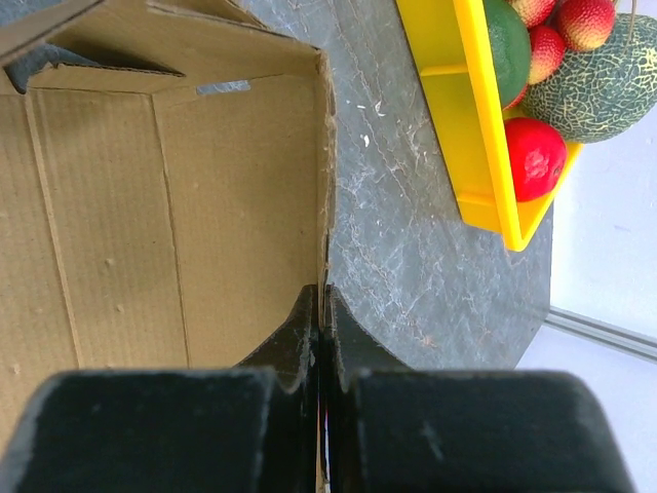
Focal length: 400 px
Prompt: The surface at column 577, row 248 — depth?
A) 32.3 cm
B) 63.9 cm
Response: B) 63.9 cm

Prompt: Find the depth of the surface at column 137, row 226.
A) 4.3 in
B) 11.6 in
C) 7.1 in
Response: C) 7.1 in

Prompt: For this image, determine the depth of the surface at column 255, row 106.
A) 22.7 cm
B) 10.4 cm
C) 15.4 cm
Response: C) 15.4 cm

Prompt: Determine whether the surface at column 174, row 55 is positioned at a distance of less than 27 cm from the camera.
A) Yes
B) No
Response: A) Yes

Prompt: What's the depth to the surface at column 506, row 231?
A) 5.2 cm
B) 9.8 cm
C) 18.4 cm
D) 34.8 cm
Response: D) 34.8 cm

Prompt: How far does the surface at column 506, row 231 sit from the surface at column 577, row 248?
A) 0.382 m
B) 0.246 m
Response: A) 0.382 m

